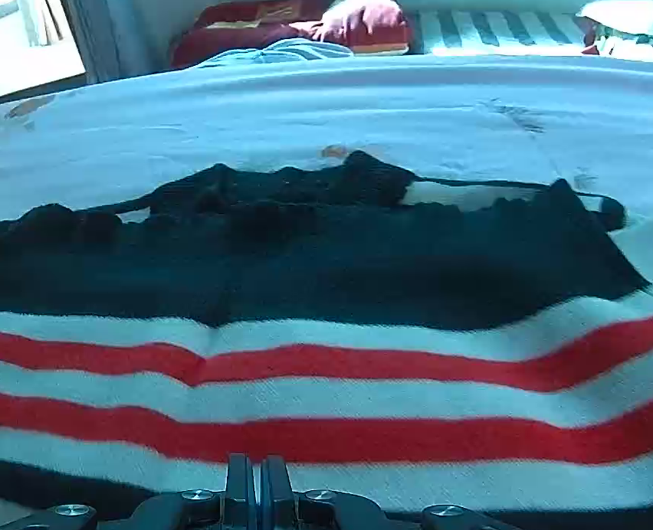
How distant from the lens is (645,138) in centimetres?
35.7

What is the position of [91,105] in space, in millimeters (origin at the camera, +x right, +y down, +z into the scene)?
(-243, -176, 556)

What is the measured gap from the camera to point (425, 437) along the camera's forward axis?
7.18 inches

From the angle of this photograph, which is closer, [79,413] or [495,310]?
[79,413]

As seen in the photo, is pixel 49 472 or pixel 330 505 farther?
pixel 49 472

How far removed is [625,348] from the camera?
0.629ft

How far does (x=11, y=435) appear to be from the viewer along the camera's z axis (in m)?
0.209

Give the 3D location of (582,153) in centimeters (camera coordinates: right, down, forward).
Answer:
(17.0, -7.7, 35.0)

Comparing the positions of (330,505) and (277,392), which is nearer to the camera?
(330,505)

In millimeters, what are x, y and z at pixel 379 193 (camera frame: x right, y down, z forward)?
(31, -41, 325)

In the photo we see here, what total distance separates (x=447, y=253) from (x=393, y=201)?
0.067 meters

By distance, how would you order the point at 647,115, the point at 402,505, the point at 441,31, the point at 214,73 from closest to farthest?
the point at 402,505 < the point at 647,115 < the point at 214,73 < the point at 441,31

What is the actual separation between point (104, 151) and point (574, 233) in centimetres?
37.1

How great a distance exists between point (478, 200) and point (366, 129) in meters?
0.126

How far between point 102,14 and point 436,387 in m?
1.947

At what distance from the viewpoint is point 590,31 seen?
1.312m

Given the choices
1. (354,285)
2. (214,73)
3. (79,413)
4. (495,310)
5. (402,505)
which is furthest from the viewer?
(214,73)

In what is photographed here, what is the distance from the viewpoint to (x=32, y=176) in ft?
1.449

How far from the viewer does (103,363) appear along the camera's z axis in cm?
23.5

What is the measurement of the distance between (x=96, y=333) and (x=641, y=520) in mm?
239

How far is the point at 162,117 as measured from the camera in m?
0.487

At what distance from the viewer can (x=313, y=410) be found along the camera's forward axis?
0.643ft

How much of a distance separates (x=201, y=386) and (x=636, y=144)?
327 millimetres
